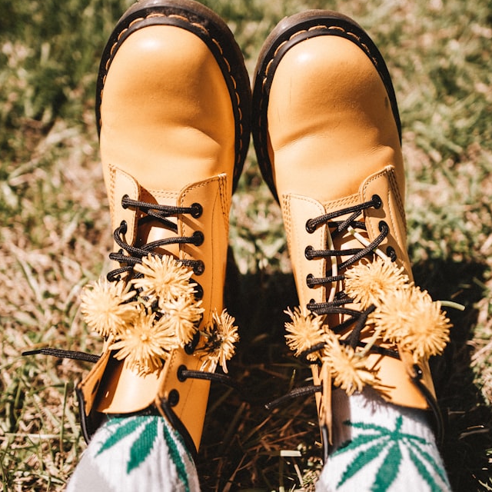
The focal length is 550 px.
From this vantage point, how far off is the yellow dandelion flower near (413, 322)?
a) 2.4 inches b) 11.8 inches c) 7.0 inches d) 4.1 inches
b) 11.8 inches
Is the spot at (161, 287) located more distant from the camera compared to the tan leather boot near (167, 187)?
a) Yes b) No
b) No
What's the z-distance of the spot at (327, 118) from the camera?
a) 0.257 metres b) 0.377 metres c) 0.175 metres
b) 0.377 metres
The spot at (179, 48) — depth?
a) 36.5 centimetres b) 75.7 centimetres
a) 36.5 centimetres
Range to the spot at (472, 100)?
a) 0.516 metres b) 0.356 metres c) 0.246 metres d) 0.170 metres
a) 0.516 metres
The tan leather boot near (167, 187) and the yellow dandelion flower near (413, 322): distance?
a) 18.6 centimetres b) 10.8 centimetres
a) 18.6 centimetres
